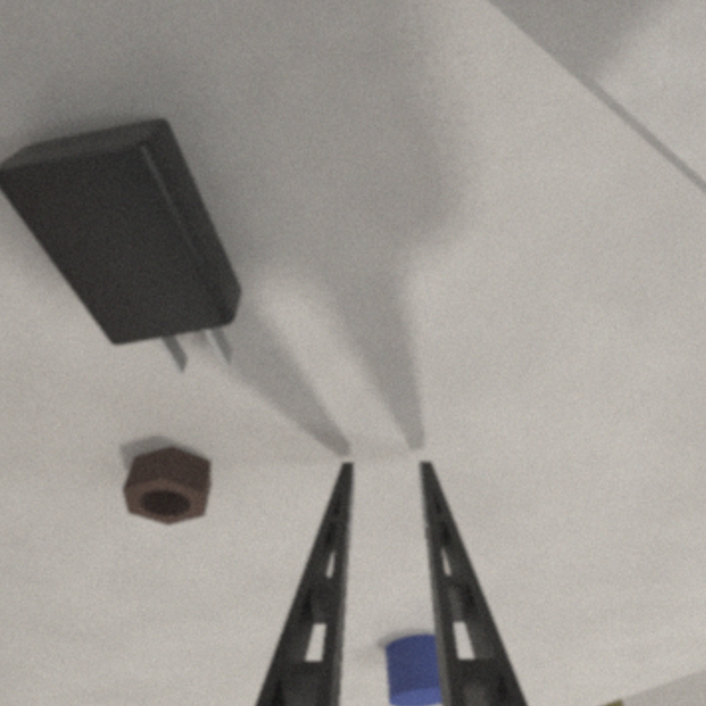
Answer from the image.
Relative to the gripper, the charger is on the left.
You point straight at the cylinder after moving 1.7 centimetres right and 18.9 centimetres down.
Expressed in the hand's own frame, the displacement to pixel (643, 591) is 15.6 centimetres right, 14.4 centimetres down and 5.6 centimetres forward.
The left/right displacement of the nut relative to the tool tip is 7.3 centimetres left.
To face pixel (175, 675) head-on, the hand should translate 14.1 centimetres left and 22.2 centimetres down.
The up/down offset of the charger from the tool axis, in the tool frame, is 9.4 centimetres up.
